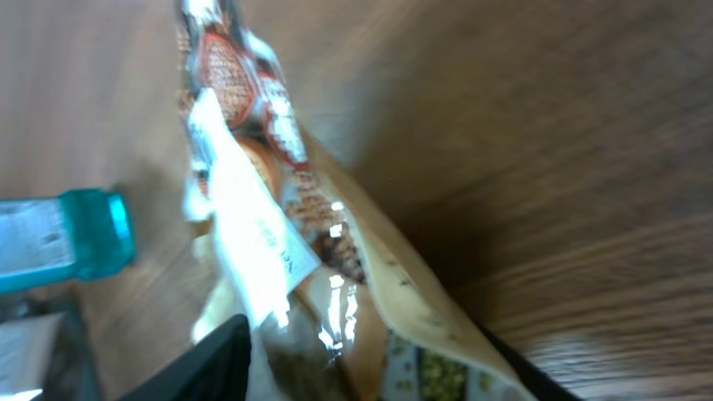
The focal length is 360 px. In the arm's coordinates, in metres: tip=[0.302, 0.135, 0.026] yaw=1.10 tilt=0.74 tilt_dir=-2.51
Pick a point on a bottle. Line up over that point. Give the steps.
Bottle: at (65, 233)
Going straight down, the gripper lands at: (421, 292)
Gap right in the picture ≈ -0.271 m
Gap up in the picture ≈ -0.011 m, ignoring height (the point only appears above the landing spot because of the viewpoint)
Picture right, in the arm's axes = (cos(yaw), sin(yaw)) = (cos(1.10), sin(1.10)) = (0.454, 0.891)
Picture up, in the arm's axes = (-sin(yaw), cos(yaw)) = (-0.891, 0.454)
Move = gap right · picture right + gap up · picture up = -0.271 · (0.454, 0.891) + (-0.011) · (-0.891, 0.454) = (-0.113, -0.246) m
Target = tip + move = (0.302, 0.135) + (-0.113, -0.246) = (0.189, -0.111) m
Distance to move = √((-0.113)² + (-0.246)²) = 0.271 m
Already lined up (within 0.02 m)? 0.271 ≥ 0.02, so no
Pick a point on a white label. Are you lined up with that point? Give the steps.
White label: at (36, 241)
Going straight down, the gripper lands at: (421, 292)
Gap right in the picture ≈ -0.270 m
Gap up in the picture ≈ -0.014 m, ignoring height (the point only appears above the landing spot because of the viewpoint)
Picture right, in the arm's axes = (cos(yaw), sin(yaw)) = (cos(1.10), sin(1.10)) = (0.454, 0.891)
Picture up, in the arm's axes = (-sin(yaw), cos(yaw)) = (-0.891, 0.454)
Move = gap right · picture right + gap up · picture up = -0.270 · (0.454, 0.891) + (-0.014) · (-0.891, 0.454) = (-0.110, -0.247) m
Target = tip + move = (0.302, 0.135) + (-0.110, -0.247) = (0.192, -0.112) m
Distance to move = √((-0.110)² + (-0.247)²) = 0.270 m
Lined up (within 0.02 m)? 0.270 ≥ 0.02, so no
